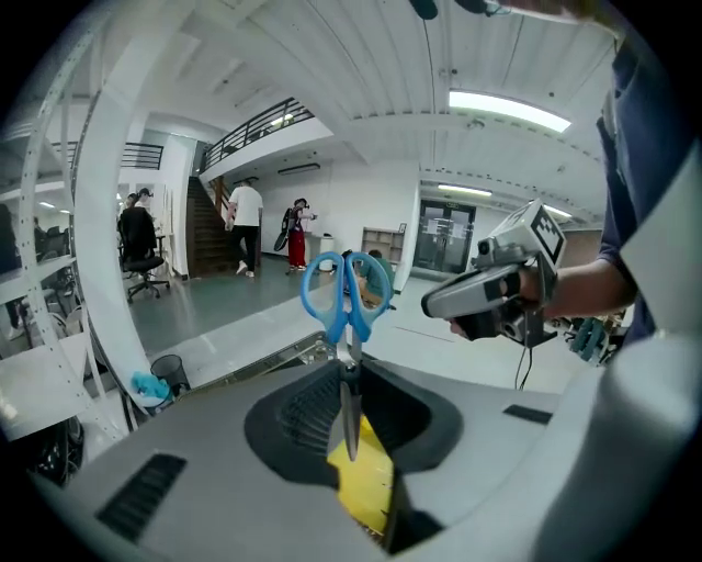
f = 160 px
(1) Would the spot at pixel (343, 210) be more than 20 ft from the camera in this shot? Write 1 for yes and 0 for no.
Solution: 0
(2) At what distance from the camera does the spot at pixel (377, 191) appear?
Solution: 10.4 ft.
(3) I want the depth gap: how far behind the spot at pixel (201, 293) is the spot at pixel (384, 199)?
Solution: 4.9 ft.
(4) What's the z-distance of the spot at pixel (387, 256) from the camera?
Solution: 11.0 ft.
